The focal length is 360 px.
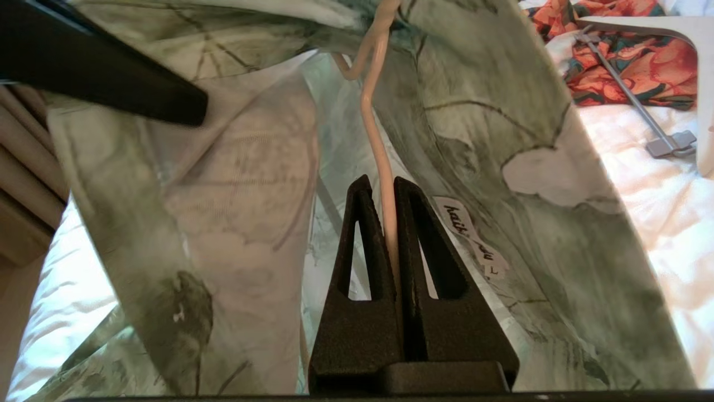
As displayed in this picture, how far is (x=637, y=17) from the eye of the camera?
599 millimetres

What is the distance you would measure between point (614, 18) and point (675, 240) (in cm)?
46.7

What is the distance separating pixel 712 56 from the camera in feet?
1.630

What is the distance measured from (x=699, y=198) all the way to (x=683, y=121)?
0.165 m

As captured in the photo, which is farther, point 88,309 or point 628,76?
point 628,76

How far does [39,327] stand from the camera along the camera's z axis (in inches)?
17.82

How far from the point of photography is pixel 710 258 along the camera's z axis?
0.345m

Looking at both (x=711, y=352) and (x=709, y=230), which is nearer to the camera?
(x=711, y=352)

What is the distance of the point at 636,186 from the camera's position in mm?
431

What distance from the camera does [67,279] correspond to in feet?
1.619

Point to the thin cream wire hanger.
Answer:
(375, 128)

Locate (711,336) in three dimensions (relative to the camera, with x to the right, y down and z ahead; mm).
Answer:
(296, 111, 295)

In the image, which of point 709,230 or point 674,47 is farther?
point 674,47

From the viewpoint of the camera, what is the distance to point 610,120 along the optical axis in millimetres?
532

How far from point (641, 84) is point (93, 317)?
0.850m

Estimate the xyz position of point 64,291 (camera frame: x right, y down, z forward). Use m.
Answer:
(-0.397, 0.119, 0.481)

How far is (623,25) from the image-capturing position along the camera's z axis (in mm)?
606

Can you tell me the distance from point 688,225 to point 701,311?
0.364 feet
